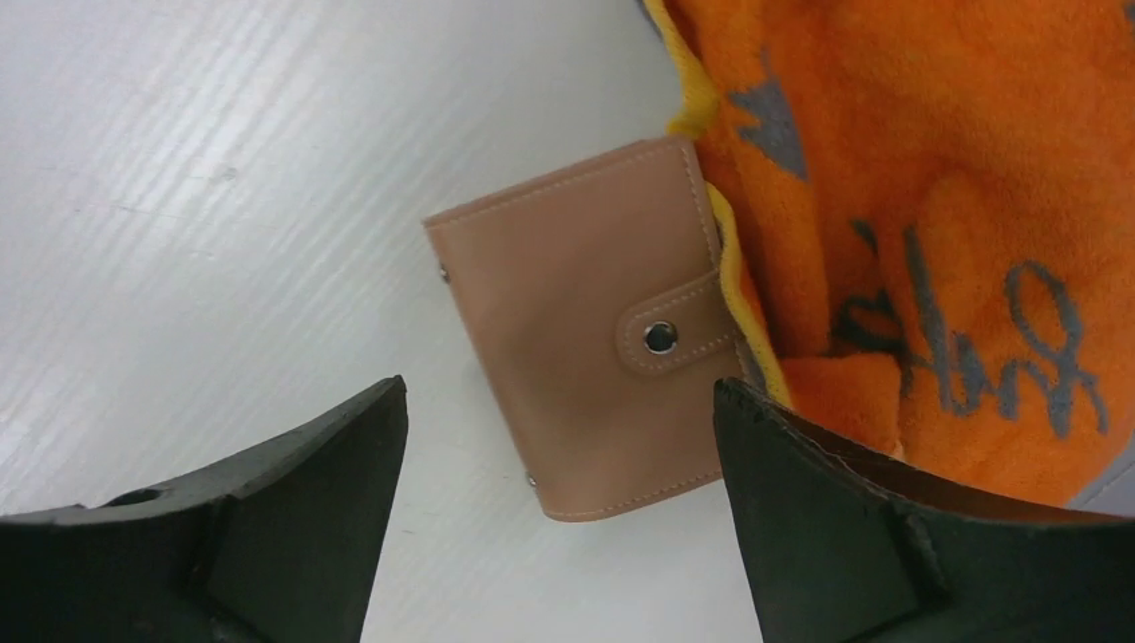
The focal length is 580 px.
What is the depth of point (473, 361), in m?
0.189
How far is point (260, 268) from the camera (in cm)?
17.7
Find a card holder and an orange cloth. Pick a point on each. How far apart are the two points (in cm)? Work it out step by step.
Card holder: at (590, 328), depth ≈ 16.8 cm
Orange cloth: at (910, 201), depth ≈ 15.7 cm
Gap across the image ≈ 9.3 cm
Depth gap = 16.8 - 15.7 = 1.1 cm
Distance = sqrt(gap across the image^2 + depth gap^2) = sqrt(9.3^2 + 1.1^2) = 9.4 cm
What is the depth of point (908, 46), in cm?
14.0
